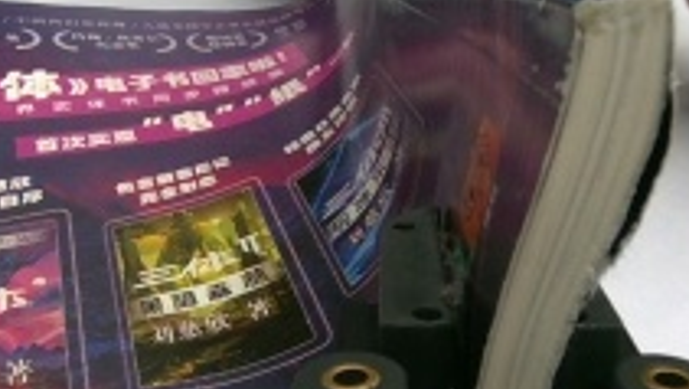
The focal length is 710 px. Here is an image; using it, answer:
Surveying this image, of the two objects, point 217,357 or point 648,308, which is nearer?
point 217,357

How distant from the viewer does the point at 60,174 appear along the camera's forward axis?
0.200 meters

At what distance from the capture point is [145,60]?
0.247 metres

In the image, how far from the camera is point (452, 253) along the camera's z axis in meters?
0.091

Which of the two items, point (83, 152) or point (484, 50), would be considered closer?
point (484, 50)

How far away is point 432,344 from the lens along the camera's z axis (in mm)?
77

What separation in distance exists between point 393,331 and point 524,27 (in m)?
0.035

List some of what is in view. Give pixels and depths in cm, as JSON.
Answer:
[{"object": "book cover", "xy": [34, 243], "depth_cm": 17.9}]

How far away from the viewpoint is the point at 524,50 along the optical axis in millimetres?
69

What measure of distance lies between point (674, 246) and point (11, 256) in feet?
0.599

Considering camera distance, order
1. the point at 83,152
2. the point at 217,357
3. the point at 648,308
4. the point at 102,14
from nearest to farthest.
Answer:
1. the point at 217,357
2. the point at 648,308
3. the point at 83,152
4. the point at 102,14

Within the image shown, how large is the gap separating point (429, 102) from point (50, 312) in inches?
4.03

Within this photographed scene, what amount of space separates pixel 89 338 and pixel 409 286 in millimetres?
98

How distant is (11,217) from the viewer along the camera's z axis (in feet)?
0.609

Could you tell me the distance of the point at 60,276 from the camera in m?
0.171

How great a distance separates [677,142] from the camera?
26.0 cm

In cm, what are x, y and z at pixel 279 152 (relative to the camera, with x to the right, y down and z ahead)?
(-1.9, -1.3, 21.7)

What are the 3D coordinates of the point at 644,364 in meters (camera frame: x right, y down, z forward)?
(0.032, 0.018, 0.072)
